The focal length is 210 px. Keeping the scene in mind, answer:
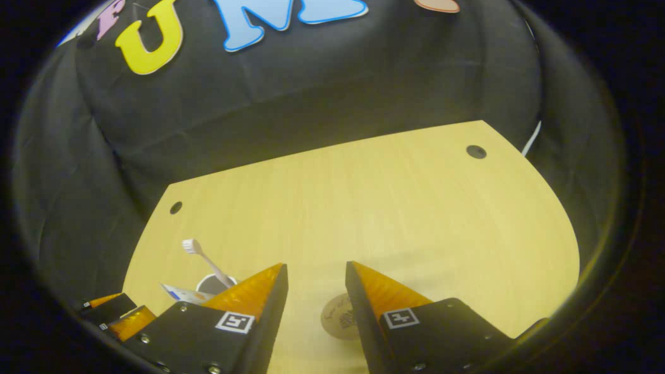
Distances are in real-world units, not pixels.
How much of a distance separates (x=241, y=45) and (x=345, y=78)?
274mm

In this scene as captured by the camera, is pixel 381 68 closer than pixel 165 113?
Yes

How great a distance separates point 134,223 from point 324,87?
1.17 m

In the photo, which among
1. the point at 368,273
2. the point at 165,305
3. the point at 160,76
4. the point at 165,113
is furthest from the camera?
the point at 165,113

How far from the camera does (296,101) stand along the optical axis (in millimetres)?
474

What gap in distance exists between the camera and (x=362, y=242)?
12.19 inches

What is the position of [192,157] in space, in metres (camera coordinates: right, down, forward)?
(-0.480, -0.123, 0.600)

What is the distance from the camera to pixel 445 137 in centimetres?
48.5

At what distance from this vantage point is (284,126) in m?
0.53

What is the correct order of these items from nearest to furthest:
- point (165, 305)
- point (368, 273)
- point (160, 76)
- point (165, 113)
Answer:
point (368, 273) → point (165, 305) → point (160, 76) → point (165, 113)

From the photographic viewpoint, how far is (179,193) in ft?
1.80

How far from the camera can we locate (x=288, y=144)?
566 millimetres

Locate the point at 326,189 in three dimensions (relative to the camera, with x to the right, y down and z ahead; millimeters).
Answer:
(-13, 6, 434)

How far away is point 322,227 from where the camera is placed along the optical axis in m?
0.35

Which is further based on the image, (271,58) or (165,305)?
(271,58)

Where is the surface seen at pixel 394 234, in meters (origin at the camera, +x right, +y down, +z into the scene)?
(0.099, 0.082, 0.311)

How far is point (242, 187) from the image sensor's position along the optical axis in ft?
1.63

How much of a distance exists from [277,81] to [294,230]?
39.1 cm

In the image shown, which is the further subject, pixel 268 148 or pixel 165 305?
pixel 268 148

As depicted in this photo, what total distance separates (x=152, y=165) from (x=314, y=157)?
0.70 m

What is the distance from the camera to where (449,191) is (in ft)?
1.15

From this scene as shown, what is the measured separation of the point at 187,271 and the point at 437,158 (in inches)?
23.80

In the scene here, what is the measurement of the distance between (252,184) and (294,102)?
0.26 metres
